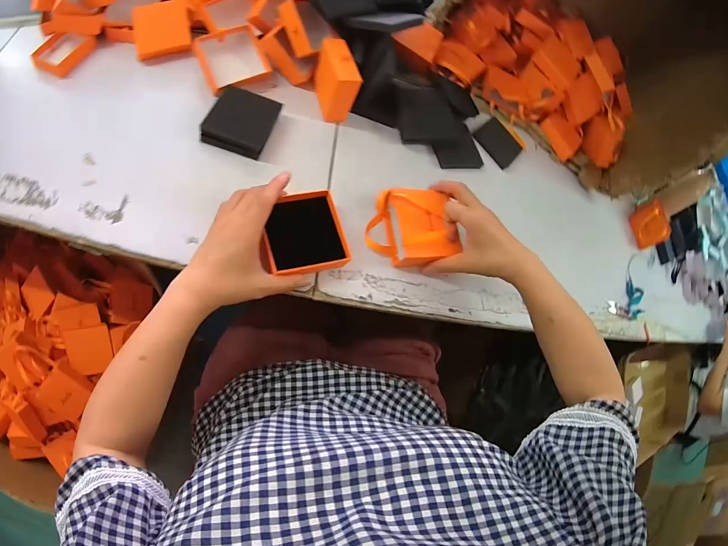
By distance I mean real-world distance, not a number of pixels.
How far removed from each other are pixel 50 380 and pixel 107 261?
14.59 inches

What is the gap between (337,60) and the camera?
399 millimetres

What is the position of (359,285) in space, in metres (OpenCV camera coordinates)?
(-0.005, 0.014, 0.421)

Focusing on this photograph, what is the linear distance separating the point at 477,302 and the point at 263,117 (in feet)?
1.234

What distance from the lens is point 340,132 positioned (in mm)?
472

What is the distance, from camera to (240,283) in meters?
0.328

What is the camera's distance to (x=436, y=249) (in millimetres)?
431

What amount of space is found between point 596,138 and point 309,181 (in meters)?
0.631

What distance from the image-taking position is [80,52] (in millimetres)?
337

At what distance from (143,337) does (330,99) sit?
36.7 cm

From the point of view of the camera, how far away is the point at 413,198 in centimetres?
43.7

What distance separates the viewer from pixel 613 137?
1.906 feet

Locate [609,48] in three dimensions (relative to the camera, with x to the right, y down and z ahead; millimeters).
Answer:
(628, -497, 566)

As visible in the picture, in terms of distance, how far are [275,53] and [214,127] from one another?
150 millimetres

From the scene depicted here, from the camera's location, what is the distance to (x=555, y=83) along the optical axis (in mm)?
573

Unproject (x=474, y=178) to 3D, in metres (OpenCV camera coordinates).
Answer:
(0.182, -0.147, 0.542)

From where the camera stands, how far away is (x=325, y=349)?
1.670ft

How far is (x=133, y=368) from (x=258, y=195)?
21.3 cm
